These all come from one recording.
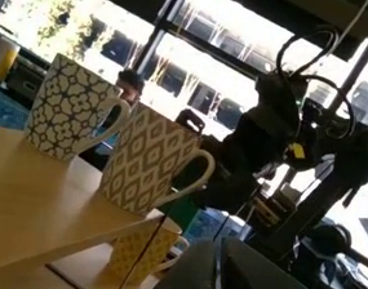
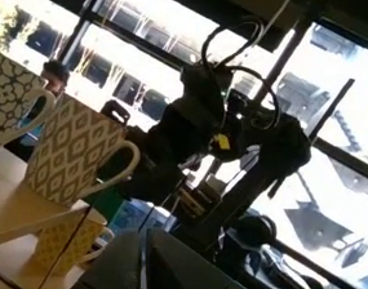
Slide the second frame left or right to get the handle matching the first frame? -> right
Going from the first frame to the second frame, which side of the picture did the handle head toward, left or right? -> left
